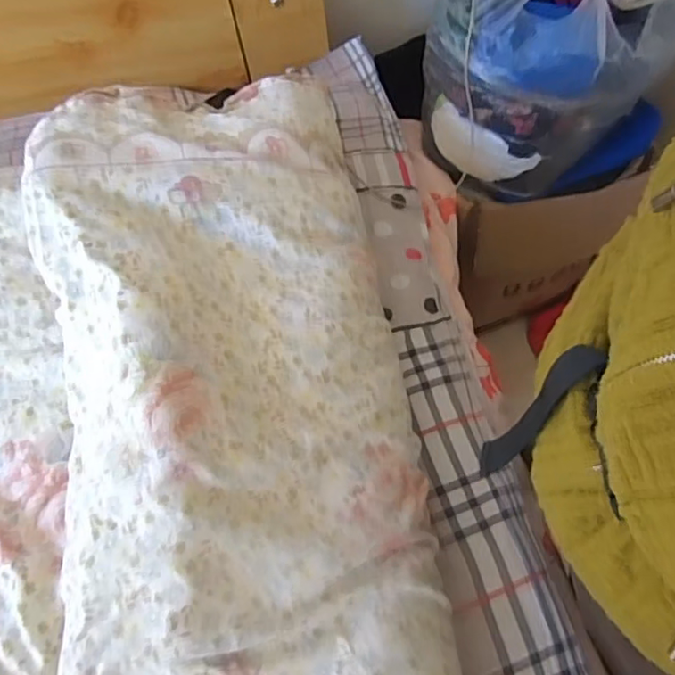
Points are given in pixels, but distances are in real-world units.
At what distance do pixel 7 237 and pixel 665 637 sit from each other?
31.15 inches

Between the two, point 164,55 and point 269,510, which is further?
point 164,55

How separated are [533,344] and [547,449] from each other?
1.115 metres

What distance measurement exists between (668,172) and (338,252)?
0.486 meters

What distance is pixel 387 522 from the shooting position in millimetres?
611

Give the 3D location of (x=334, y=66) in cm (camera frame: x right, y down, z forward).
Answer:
(0.1, -48.0, 104.4)

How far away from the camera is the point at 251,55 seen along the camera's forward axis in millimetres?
1018

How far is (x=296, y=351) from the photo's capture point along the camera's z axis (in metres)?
0.659

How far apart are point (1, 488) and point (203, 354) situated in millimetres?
276

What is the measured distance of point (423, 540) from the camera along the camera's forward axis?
634mm

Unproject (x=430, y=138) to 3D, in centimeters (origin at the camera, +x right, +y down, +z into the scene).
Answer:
(16.9, -35.3, 102.3)

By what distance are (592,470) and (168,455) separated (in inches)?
15.13

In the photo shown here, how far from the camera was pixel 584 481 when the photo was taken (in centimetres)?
34.9

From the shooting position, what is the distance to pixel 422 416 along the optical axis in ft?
2.496

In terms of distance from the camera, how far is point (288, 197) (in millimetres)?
708

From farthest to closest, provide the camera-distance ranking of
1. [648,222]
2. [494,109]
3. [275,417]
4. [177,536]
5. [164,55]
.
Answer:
1. [164,55]
2. [494,109]
3. [275,417]
4. [177,536]
5. [648,222]

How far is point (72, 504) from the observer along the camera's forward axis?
65.5cm

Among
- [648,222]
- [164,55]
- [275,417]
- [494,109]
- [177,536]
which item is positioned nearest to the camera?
[648,222]

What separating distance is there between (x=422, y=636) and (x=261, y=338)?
34.4cm

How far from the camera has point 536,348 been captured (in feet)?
4.722

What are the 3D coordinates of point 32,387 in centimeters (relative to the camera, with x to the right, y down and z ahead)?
(-34.1, 5.6, 73.4)

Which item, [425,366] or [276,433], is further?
[425,366]

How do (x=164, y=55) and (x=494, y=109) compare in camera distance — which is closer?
(x=494, y=109)
